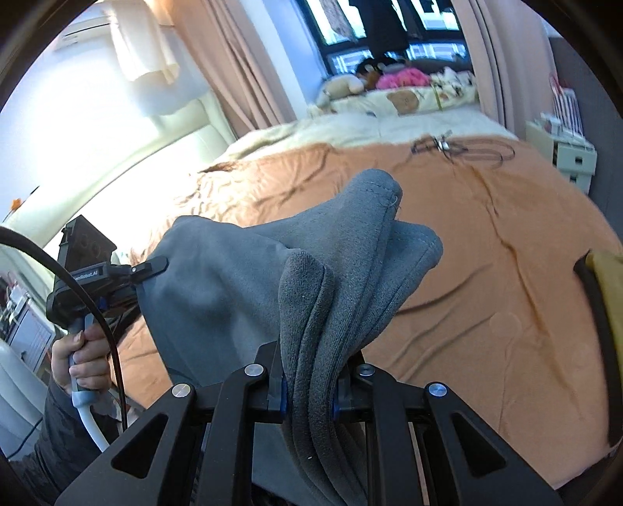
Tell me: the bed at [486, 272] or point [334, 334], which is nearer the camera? point [334, 334]
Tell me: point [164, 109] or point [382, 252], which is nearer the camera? point [382, 252]
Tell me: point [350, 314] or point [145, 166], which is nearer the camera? point [350, 314]
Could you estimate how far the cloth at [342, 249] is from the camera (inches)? 3.7 inches
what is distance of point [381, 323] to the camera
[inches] 3.3 inches
